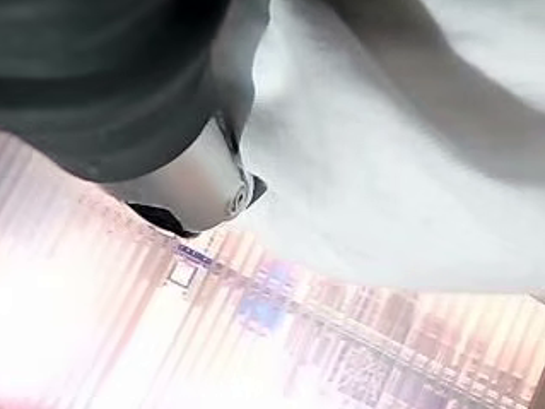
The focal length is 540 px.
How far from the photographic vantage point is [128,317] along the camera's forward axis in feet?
6.662

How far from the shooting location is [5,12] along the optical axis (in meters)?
0.121

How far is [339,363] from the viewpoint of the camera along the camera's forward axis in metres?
2.006

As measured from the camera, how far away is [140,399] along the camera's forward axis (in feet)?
6.410

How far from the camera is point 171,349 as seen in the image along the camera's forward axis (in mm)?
1999
